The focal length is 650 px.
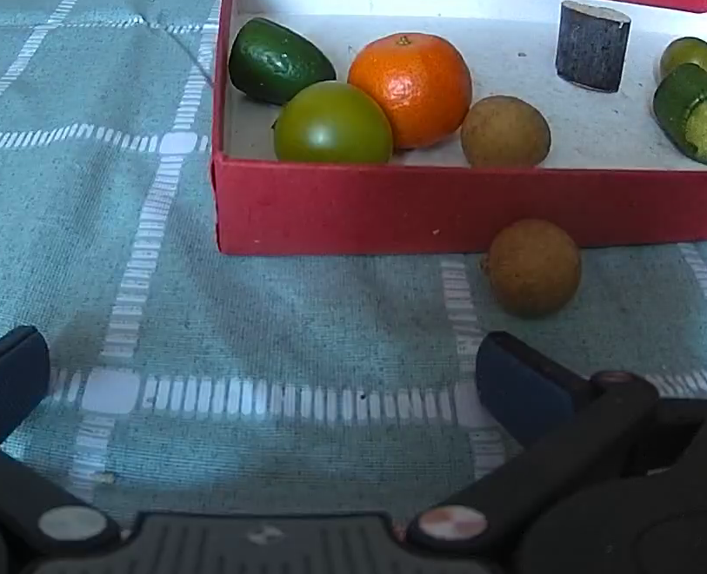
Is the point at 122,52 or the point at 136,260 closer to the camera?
the point at 136,260

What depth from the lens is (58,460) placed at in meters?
0.132

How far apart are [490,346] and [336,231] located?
5.9 cm

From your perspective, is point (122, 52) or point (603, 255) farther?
point (122, 52)

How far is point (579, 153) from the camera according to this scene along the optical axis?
24.0cm

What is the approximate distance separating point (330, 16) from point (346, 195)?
179 millimetres

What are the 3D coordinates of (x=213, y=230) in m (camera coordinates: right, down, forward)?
(-0.042, -0.017, 0.192)

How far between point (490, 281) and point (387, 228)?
33 mm

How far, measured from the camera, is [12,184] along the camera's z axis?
197 millimetres

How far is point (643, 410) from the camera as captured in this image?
9.1 cm

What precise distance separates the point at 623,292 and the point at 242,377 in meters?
0.117

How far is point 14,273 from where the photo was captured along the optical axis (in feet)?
0.553

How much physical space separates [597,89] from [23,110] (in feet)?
0.832

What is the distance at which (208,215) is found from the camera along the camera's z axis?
19.6 cm

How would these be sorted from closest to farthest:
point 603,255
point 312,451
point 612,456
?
point 612,456, point 312,451, point 603,255

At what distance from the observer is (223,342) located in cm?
16.3

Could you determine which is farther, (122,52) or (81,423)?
(122,52)

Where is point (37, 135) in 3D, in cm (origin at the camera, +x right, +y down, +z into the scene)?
(-11.8, -5.5, 21.8)

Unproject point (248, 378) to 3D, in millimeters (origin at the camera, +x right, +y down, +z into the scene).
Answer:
(-25, 23, 156)

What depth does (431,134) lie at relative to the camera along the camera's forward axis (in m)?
0.213

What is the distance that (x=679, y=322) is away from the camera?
18.2 centimetres

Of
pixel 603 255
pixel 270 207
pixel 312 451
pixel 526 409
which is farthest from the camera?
pixel 603 255

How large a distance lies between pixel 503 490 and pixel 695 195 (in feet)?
0.504
